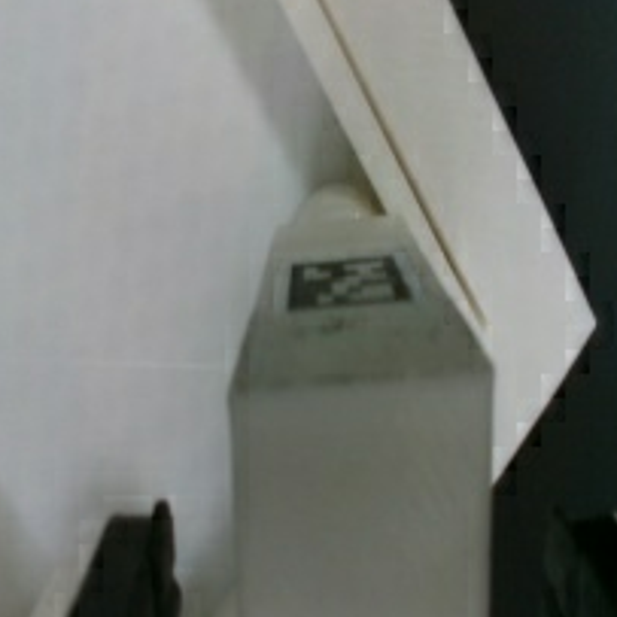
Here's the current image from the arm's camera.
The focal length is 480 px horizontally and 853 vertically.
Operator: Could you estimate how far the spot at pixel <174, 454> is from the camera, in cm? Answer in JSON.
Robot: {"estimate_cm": 15.5}
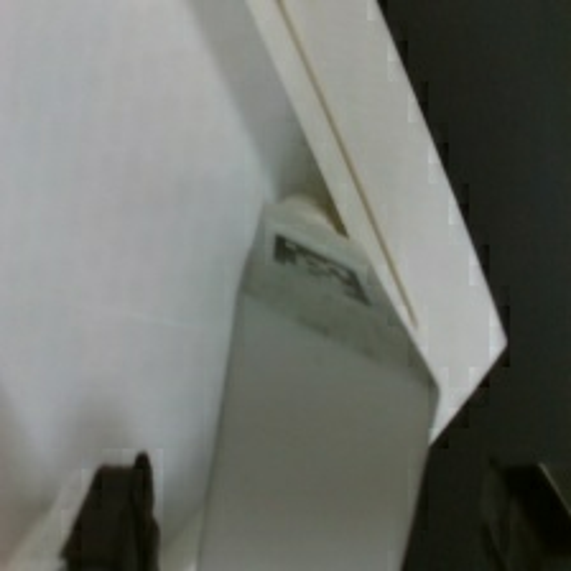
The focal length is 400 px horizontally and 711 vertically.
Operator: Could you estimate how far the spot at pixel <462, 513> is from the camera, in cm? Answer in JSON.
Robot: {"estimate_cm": 16.3}
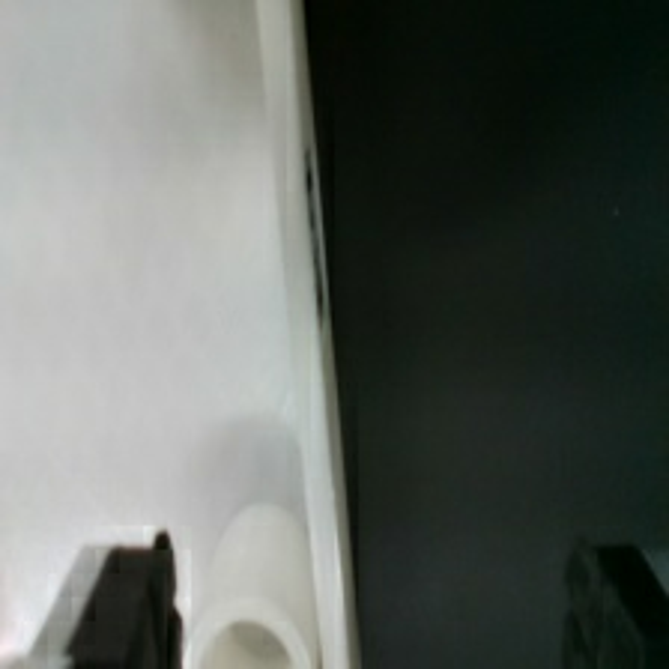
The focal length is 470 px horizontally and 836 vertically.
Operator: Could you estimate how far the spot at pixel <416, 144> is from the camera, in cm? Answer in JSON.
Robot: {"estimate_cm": 12.4}
